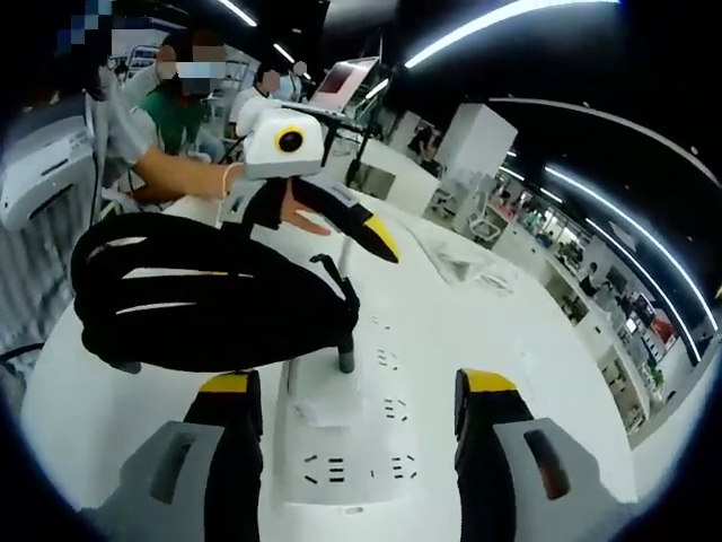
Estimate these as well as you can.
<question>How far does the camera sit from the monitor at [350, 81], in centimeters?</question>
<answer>approximately 62.4 centimetres</answer>
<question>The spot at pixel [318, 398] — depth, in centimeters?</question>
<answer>approximately 9.8 centimetres</answer>
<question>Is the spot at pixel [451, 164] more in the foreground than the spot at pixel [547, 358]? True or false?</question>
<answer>false</answer>
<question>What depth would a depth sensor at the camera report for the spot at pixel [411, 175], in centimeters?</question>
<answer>approximately 200.6 centimetres</answer>
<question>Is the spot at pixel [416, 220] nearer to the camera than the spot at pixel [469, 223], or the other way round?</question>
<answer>the spot at pixel [416, 220]</answer>
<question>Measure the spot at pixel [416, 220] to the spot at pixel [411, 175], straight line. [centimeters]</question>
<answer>approximately 157.6 centimetres</answer>
